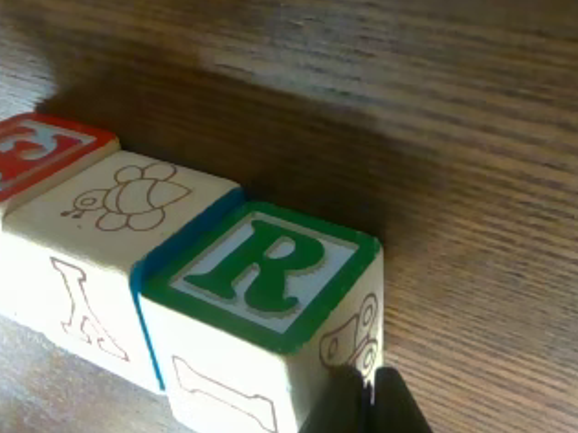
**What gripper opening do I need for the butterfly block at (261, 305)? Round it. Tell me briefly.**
The butterfly block at (261, 305): about 4 centimeters.

